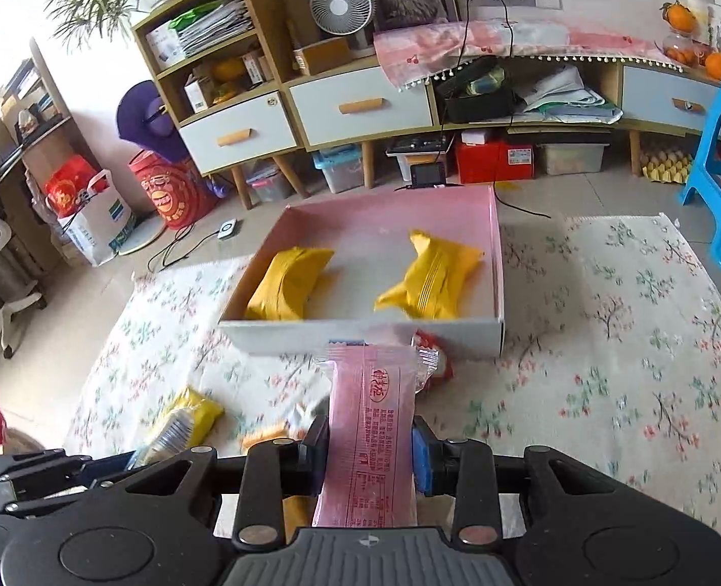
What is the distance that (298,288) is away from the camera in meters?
0.37

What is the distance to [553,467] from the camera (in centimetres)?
7.4

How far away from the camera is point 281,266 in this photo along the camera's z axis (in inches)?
14.50

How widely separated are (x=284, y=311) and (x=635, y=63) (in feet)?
3.51

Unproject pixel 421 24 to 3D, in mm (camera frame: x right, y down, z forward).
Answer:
(177, -841, 934)

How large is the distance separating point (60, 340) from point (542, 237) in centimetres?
166.5

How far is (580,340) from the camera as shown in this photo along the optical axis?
0.27 m

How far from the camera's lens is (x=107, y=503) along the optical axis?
0.170ft

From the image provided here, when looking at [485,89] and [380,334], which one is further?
[485,89]

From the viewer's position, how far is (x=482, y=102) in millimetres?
864

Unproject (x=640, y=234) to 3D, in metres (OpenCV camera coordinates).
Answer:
(0.319, -0.078, 0.341)

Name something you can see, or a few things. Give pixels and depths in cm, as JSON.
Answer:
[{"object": "long flat pink packet", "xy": [369, 423], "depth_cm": 12.0}]

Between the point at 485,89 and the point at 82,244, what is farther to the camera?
the point at 82,244

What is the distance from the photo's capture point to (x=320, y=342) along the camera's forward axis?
316 mm

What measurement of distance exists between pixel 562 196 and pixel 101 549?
3.700 feet

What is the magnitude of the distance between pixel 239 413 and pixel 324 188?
1.03 meters

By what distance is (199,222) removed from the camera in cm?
135.1
